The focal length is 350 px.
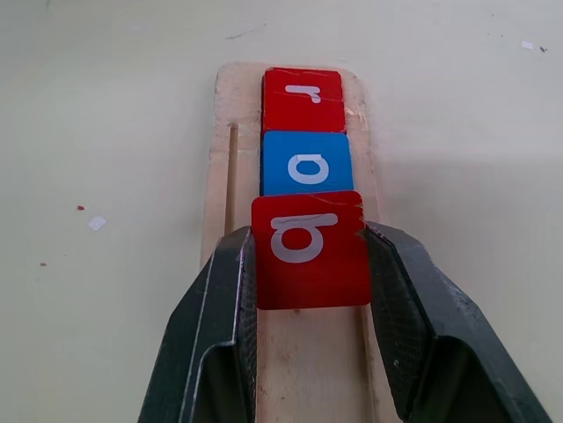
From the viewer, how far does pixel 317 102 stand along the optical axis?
138 millimetres

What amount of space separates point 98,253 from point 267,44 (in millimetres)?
114

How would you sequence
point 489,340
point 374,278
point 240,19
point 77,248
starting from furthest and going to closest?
1. point 240,19
2. point 77,248
3. point 374,278
4. point 489,340

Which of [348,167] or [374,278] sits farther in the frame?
[348,167]

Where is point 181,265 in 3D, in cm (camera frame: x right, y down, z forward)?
(-3.1, 1.8, 11.3)

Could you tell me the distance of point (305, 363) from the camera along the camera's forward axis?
100 mm

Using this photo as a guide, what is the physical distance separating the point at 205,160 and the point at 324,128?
0.153 feet

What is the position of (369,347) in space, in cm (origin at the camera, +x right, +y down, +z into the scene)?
(2.7, 4.0, 10.2)

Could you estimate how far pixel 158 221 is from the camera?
120mm

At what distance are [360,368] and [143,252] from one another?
0.252ft

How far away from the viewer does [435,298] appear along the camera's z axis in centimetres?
6.4

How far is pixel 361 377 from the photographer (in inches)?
3.88

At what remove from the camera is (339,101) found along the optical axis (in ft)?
0.457

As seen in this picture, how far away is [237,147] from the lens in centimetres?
13.1

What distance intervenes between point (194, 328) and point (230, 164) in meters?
0.077

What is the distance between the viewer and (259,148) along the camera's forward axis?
132 mm

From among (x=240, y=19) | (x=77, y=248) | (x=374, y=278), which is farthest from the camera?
(x=240, y=19)

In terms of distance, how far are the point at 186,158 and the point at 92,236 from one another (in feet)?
0.140

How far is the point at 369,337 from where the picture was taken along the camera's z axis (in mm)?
103

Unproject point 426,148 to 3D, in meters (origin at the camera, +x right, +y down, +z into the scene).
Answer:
(0.058, -0.024, 0.135)

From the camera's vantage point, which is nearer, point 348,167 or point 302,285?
point 302,285

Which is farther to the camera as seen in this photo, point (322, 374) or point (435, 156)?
point (435, 156)
